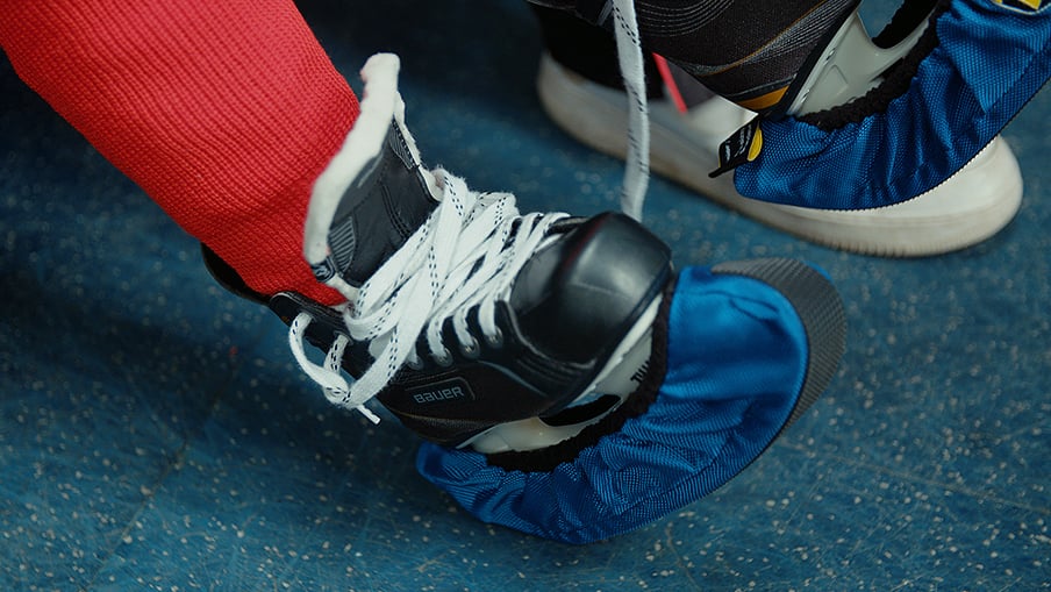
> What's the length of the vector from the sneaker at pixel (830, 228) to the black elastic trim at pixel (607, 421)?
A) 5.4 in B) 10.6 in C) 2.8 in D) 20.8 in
B) 10.6 in
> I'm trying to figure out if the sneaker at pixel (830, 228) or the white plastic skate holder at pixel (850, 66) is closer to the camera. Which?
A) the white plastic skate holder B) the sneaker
A) the white plastic skate holder
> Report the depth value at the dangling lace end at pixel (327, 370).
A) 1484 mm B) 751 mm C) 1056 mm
B) 751 mm
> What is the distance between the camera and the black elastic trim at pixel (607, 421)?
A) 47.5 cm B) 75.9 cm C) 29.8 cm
B) 75.9 cm
